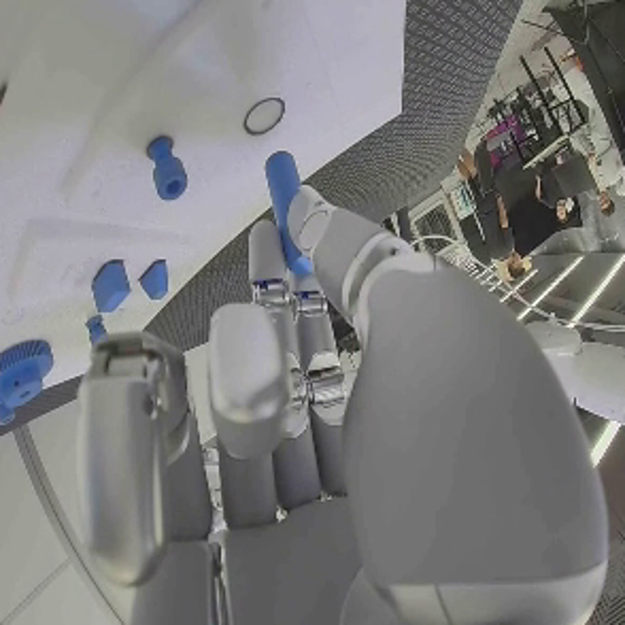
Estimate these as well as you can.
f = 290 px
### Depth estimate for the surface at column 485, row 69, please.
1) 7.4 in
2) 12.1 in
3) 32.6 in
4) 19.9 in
1

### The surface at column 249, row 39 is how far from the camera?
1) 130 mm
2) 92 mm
2

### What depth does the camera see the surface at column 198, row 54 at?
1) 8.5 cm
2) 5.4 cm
1

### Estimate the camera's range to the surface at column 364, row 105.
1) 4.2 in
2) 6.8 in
2

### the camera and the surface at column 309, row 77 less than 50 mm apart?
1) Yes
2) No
2

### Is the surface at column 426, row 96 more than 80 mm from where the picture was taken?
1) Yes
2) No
1

